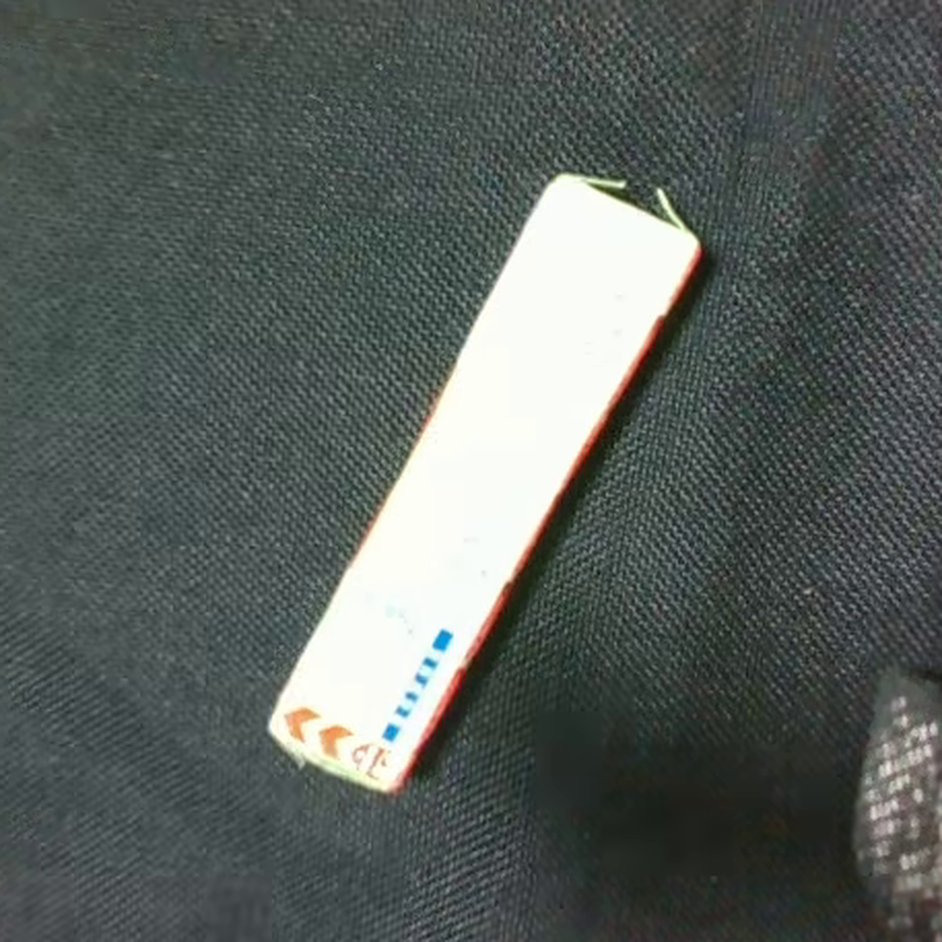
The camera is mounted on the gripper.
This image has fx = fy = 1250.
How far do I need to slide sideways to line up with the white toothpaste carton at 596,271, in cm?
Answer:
About 4.8 centimetres right.
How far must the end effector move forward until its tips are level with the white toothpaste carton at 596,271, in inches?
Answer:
Still 4.8 inches.
